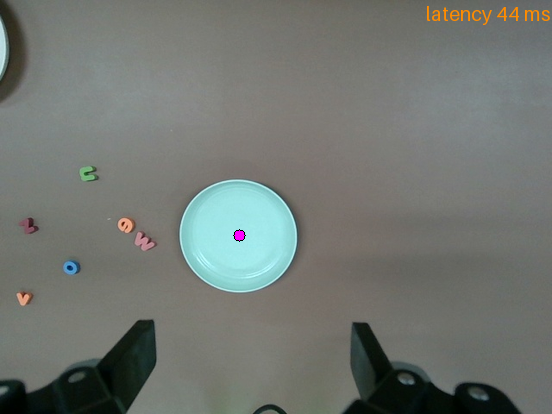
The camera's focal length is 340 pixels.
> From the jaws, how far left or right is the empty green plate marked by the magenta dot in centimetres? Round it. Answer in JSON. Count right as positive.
{"right_cm": -5}
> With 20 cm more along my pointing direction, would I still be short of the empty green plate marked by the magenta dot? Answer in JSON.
{"result": true}
